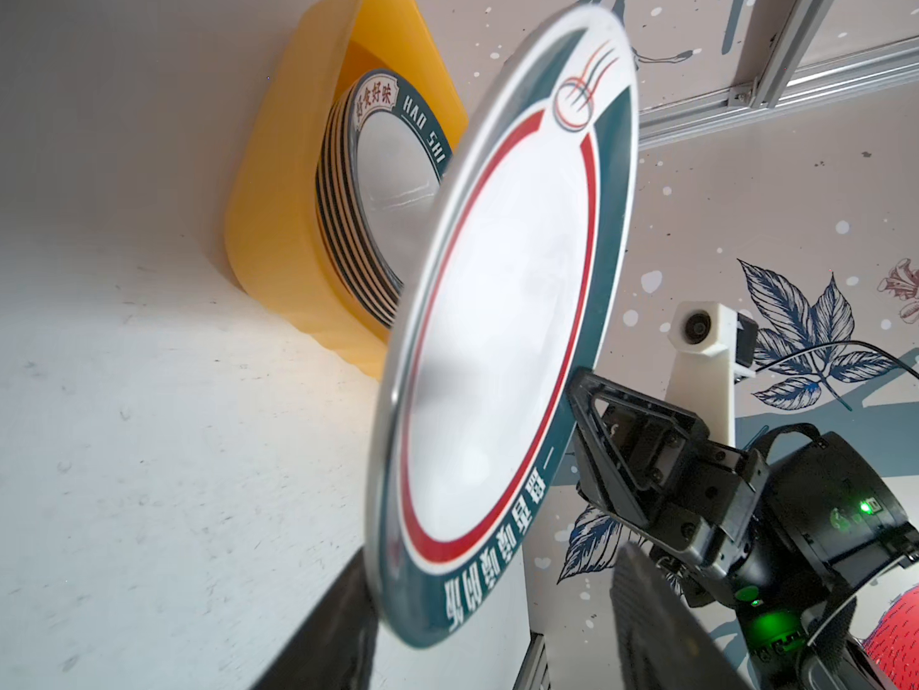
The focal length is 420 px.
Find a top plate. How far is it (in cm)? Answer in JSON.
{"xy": [501, 320], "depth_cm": 14.5}
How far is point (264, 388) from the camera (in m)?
0.24
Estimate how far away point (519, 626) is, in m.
0.58
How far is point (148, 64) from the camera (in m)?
0.20
